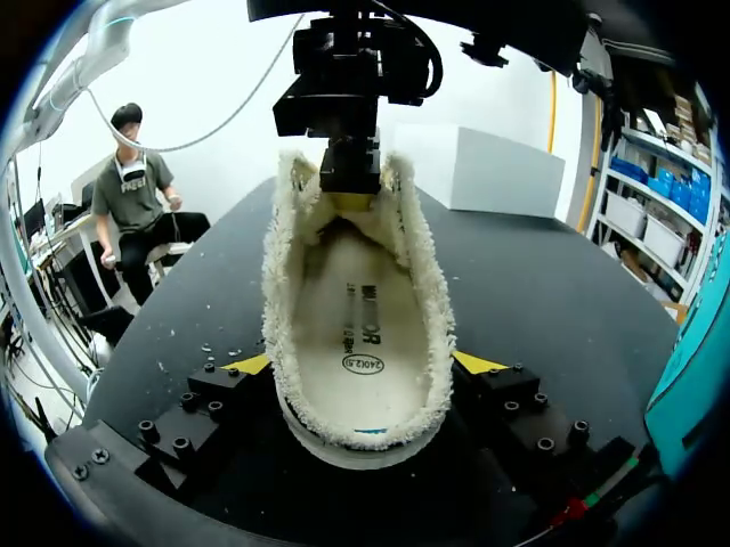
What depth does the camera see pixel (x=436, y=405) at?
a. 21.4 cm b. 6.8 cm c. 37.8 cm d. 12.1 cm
b
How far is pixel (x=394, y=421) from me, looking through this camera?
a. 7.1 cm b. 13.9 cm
a
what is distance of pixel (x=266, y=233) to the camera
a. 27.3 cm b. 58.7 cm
a
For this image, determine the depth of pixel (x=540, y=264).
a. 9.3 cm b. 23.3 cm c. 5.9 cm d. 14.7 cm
b
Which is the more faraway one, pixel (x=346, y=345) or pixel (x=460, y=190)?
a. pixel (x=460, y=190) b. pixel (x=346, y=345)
a
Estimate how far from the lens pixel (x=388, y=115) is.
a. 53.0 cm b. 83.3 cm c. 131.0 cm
c
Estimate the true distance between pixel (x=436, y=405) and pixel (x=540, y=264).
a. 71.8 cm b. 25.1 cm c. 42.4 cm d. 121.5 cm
b
